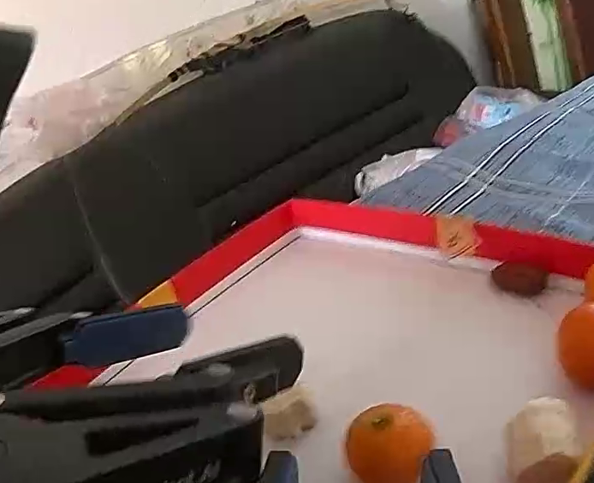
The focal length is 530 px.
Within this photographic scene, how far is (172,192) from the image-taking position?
3.271 ft

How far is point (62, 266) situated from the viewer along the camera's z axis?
0.902 meters

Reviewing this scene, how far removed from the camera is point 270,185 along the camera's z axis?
42.06 inches

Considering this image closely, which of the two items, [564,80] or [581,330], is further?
[564,80]

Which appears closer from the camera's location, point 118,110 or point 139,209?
point 139,209

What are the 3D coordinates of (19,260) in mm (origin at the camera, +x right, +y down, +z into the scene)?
(-514, 15, 882)

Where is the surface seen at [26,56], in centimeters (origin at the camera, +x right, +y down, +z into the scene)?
(-4.8, -3.5, 8.1)

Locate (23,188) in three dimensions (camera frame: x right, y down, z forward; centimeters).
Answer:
(-53.6, -12.2, 93.8)

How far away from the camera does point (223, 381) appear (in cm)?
13.1

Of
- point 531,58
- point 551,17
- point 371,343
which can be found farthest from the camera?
point 531,58

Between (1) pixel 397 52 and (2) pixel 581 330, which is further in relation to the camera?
(1) pixel 397 52

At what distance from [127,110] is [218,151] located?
232 millimetres

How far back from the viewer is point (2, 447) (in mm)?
85

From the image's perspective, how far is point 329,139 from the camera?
1136 mm

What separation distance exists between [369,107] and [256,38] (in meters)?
0.335

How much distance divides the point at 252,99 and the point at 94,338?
981mm

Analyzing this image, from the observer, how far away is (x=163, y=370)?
29.5 centimetres

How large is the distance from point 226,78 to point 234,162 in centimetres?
21.8

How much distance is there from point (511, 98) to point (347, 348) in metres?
0.947

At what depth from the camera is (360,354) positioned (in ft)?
0.826

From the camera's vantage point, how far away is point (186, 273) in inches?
13.18

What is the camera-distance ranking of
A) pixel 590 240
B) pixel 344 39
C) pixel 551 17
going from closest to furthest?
pixel 590 240
pixel 344 39
pixel 551 17

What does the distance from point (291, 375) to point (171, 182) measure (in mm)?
875
